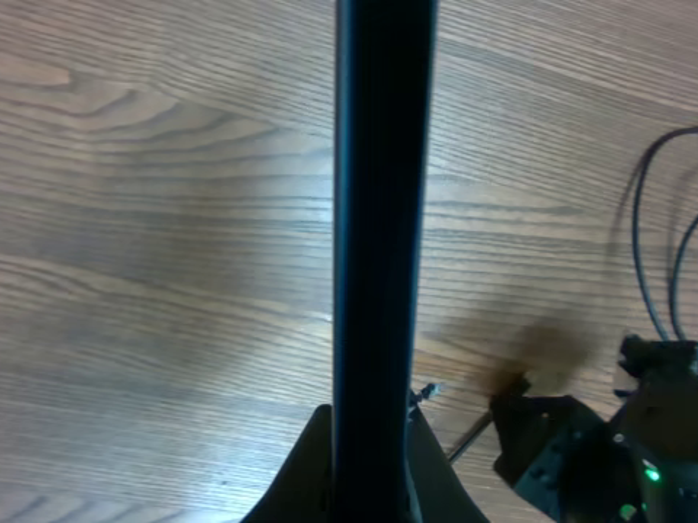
**What's the z-distance of the spot at pixel (322,497) from the camera?
1. 6.1 cm
2. 3.9 cm**
1. 6.1 cm

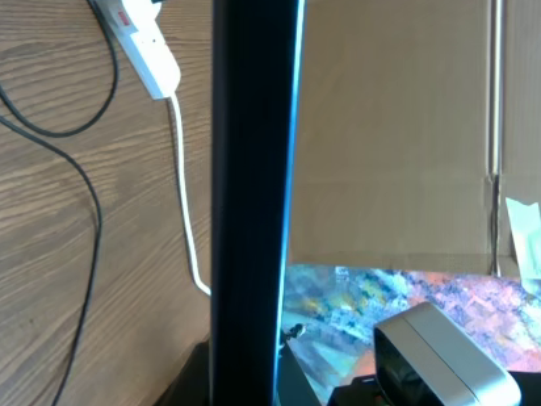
**What's the z-distance of the spot at pixel (184,67) from the camera?
1. 66.9 cm
2. 36.7 cm**
1. 66.9 cm

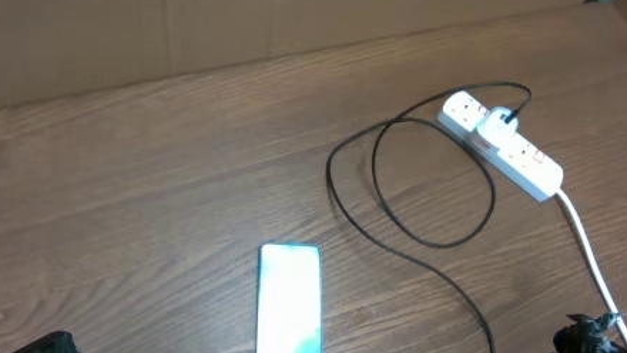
**What's the z-distance of the spot at pixel (529,131) from the camera?
1. 36.4 cm
2. 157.5 cm
3. 75.7 cm**
3. 75.7 cm

